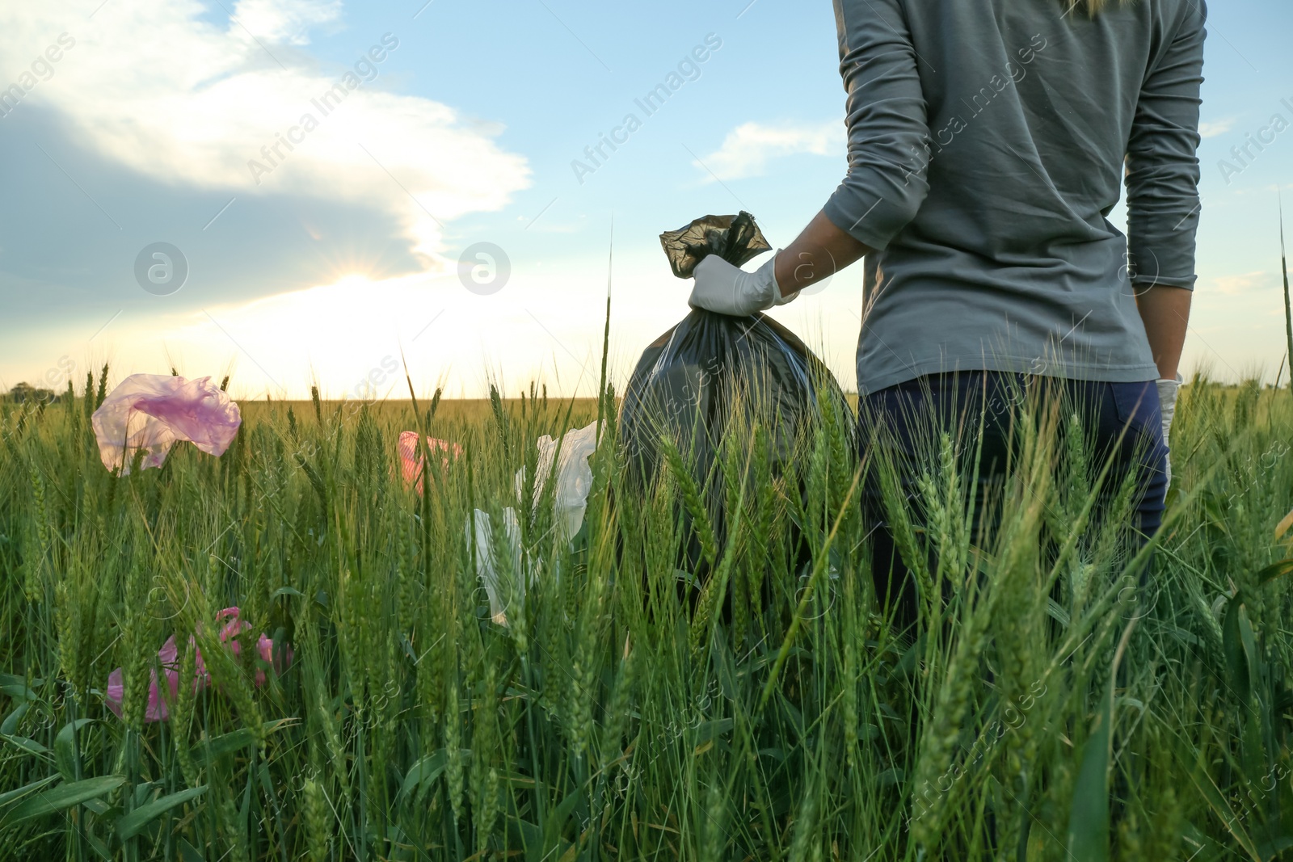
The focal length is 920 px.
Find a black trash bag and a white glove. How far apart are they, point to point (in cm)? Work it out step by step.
Black trash bag: at (721, 383), depth ≈ 138.0 cm
White glove: at (1168, 413), depth ≈ 158.3 cm
Gap across the image ≈ 78.9 cm
Depth gap = 158.3 − 138.0 = 20.3 cm
Straight-line distance = √(gap across the image² + depth gap²) = √(78.9² + 20.3²) = 81.5 cm
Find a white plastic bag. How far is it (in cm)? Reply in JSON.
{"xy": [511, 521], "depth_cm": 141.4}
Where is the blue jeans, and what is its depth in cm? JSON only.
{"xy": [997, 409], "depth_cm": 110.2}
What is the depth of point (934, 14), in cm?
113.6
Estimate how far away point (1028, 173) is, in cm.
110.9
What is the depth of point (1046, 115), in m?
1.148
